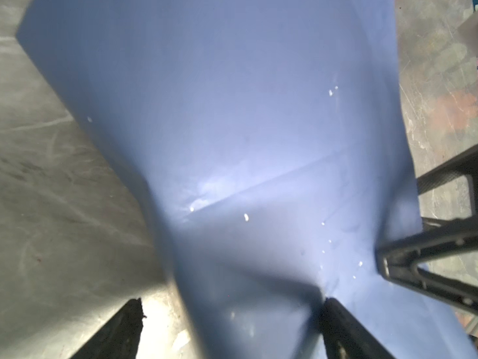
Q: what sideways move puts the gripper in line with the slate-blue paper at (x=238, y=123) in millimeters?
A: right: 2 millimetres
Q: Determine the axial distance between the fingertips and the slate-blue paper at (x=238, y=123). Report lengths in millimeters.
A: 7 millimetres
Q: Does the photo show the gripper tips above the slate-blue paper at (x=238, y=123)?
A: no
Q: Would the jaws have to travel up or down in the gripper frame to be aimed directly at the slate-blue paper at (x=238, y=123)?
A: up
